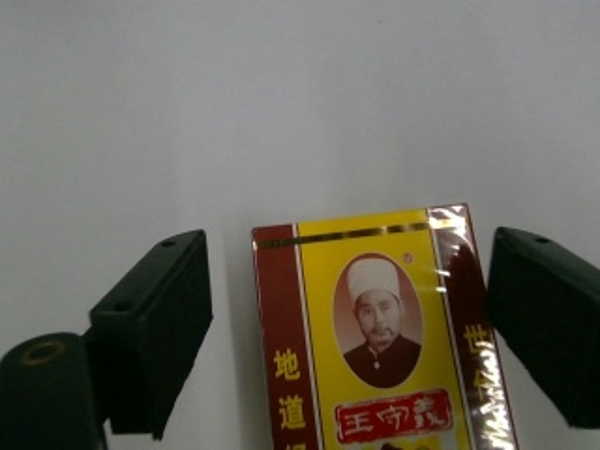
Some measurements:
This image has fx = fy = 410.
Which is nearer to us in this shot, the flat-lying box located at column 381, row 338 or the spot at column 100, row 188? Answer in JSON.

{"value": "flat-lying box located at column 381, row 338"}

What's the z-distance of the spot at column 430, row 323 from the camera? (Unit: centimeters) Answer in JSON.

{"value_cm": 10.2}

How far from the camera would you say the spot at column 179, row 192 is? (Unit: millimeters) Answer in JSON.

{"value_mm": 135}

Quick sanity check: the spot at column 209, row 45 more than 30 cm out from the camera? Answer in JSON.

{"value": false}

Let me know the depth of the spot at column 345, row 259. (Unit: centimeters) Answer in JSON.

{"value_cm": 10.6}

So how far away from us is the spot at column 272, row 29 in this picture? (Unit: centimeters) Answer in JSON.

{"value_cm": 14.7}

